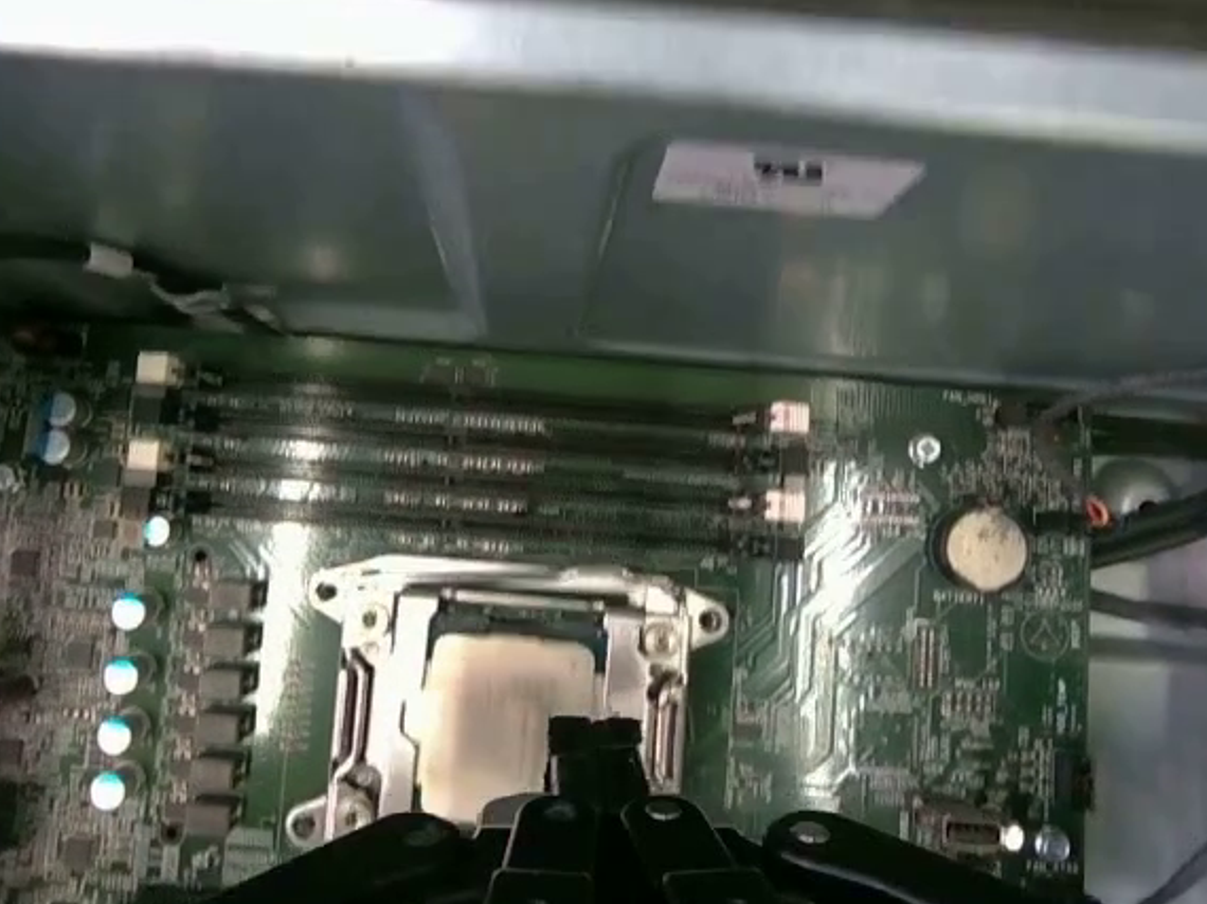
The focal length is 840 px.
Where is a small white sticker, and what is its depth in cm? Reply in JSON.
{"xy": [767, 178], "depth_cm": 10.3}
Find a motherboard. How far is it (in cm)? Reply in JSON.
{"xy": [221, 602], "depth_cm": 19.9}
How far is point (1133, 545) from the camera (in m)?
0.219
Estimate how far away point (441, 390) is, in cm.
20.9
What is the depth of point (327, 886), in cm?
9.8
